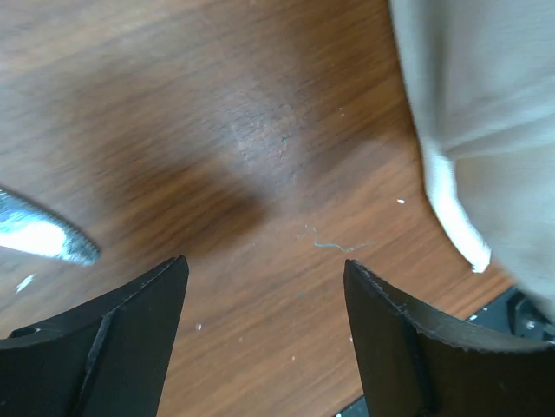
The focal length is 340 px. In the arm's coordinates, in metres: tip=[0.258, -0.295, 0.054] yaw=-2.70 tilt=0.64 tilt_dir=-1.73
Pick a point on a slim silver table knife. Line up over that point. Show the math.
Slim silver table knife: pixel (31, 229)
Going straight down, the gripper lands at: (236, 232)
Error right in the image ≈ -0.092 m
Error up in the image ≈ 0.017 m
Image right, in the arm's axes = (cos(yaw), sin(yaw)) = (cos(-2.70), sin(-2.70)) = (-0.904, -0.427)
Image up, in the arm's axes = (-sin(yaw), cos(yaw)) = (0.427, -0.904)
Move = error right * image right + error up * image up = -0.092 * (-0.904, -0.427) + 0.017 * (0.427, -0.904) = (0.090, 0.024) m
New position = tip + move = (0.258, -0.295) + (0.090, 0.024) = (0.348, -0.271) m
Distance to move = sqrt(0.090^2 + 0.024^2) = 0.093 m
Lined up already (within 0.02 m)? 0.093 >= 0.02, so no
